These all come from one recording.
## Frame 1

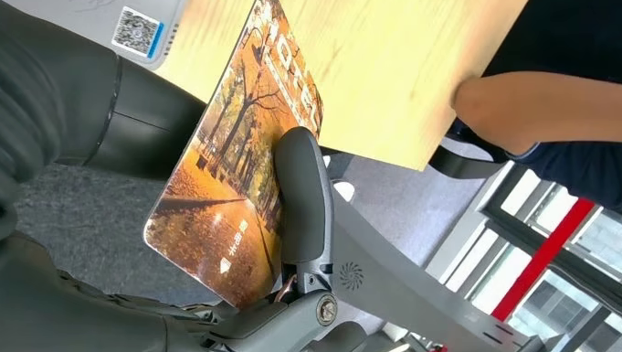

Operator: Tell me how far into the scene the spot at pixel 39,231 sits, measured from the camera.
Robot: Around 1.051 m.
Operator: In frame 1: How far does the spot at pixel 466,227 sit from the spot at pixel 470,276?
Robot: Around 0.611 m.
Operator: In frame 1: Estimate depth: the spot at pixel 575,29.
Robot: Around 0.635 m.
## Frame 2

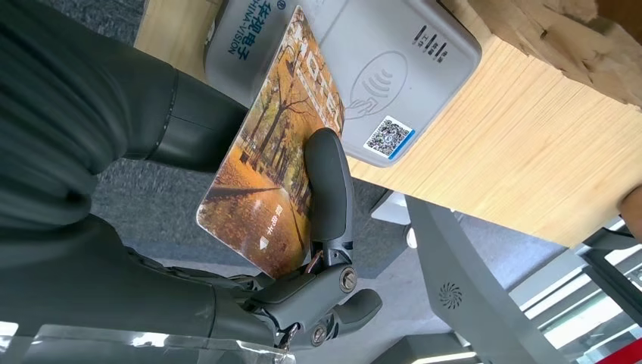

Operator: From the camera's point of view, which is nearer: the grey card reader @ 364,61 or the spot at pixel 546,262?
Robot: The grey card reader @ 364,61.
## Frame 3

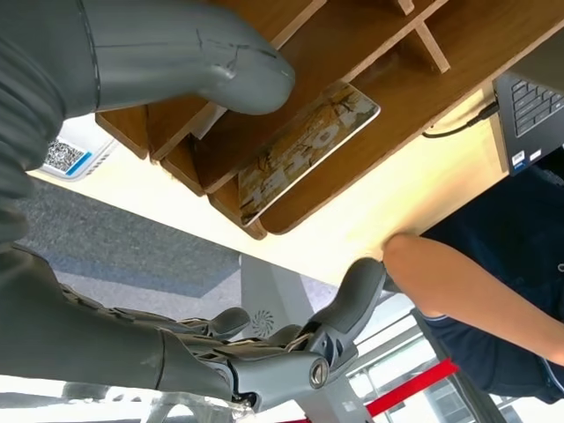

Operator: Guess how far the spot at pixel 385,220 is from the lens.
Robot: Around 0.491 m.
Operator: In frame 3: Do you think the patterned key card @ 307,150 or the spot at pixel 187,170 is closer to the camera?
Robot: The patterned key card @ 307,150.
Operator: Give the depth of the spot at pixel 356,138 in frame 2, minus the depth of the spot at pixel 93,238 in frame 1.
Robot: -1.001 m.
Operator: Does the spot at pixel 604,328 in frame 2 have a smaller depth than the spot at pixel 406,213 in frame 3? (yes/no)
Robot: No.
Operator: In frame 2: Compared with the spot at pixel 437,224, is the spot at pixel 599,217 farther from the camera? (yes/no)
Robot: No.
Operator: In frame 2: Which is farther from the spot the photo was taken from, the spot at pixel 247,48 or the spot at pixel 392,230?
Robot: The spot at pixel 392,230.
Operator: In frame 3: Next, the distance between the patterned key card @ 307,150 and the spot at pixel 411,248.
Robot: Around 0.448 m.
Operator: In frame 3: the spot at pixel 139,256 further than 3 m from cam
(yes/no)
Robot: No.
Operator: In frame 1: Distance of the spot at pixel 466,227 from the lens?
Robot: Around 3.225 m.
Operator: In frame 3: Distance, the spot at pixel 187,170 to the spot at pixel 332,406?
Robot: Around 1.073 m.
